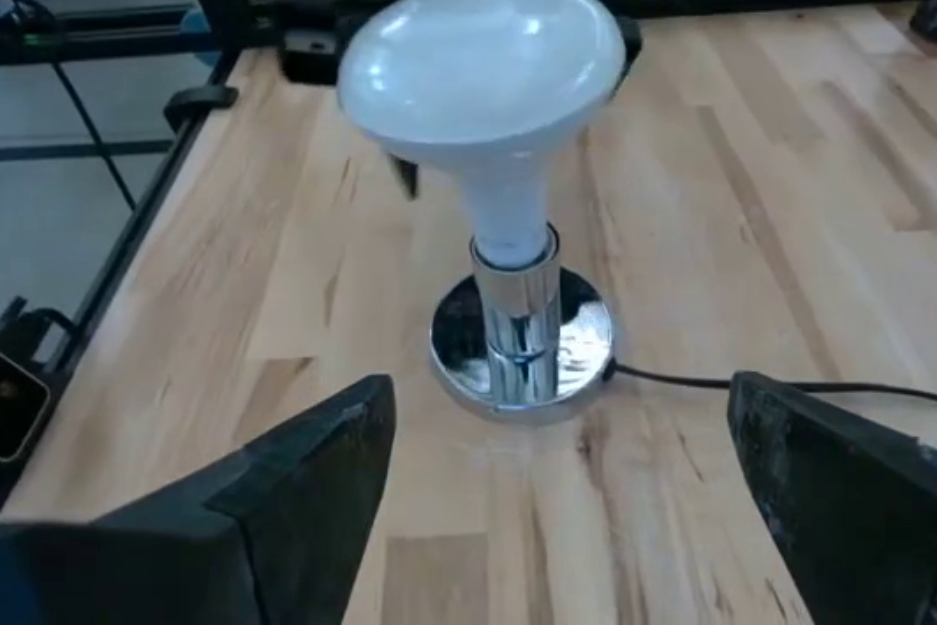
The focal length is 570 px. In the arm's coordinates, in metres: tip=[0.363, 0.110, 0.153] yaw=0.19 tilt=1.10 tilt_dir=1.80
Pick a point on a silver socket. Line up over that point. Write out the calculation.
Silver socket: pixel (522, 335)
Where the gripper would land: (575, 618)
Offset right in the image ~ -0.017 m
Offset up in the image ~ 0.104 m
Image right, in the arm's axes = (cos(yaw), sin(yaw)) = (cos(0.19), sin(0.19)) = (0.982, 0.189)
Image up, in the arm's axes = (-sin(yaw), cos(yaw)) = (-0.189, 0.982)
Move = offset right * image right + offset up * image up = -0.017 * (0.982, 0.189) + 0.104 * (-0.189, 0.982) = (-0.036, 0.099) m
Target = tip + move = (0.363, 0.110) + (-0.036, 0.099) = (0.327, 0.209) m
Distance to move = sqrt((-0.036)**2 + 0.099**2) = 0.105 m
Lined up already (within 0.02 m)? 0.105 >= 0.02, so no
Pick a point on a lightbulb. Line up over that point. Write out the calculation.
Lightbulb: pixel (481, 71)
Where the gripper would land: (575, 618)
Offset right in the image ~ -0.018 m
Offset up in the image ~ 0.101 m
Image right, in the arm's axes = (cos(yaw), sin(yaw)) = (cos(0.19), sin(0.19)) = (0.982, 0.189)
Image up, in the arm's axes = (-sin(yaw), cos(yaw)) = (-0.189, 0.982)
Move = offset right * image right + offset up * image up = -0.018 * (0.982, 0.189) + 0.101 * (-0.189, 0.982) = (-0.037, 0.096) m
Target = tip + move = (0.363, 0.110) + (-0.037, 0.096) = (0.326, 0.206) m
Distance to move = sqrt((-0.037)**2 + 0.096**2) = 0.103 m
Lined up already (within 0.02 m)? 0.103 >= 0.02, so no
